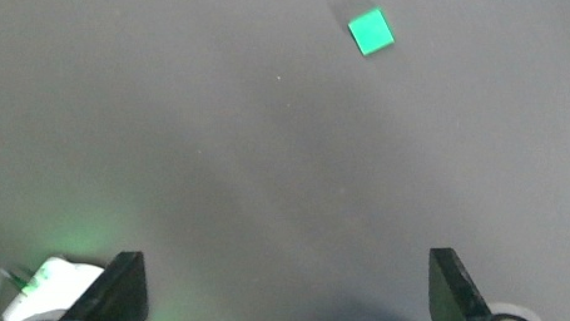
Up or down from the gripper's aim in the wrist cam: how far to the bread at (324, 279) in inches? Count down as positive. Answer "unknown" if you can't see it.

unknown

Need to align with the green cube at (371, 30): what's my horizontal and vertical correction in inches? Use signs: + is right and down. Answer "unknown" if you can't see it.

[3, -4]

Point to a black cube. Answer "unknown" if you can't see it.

unknown

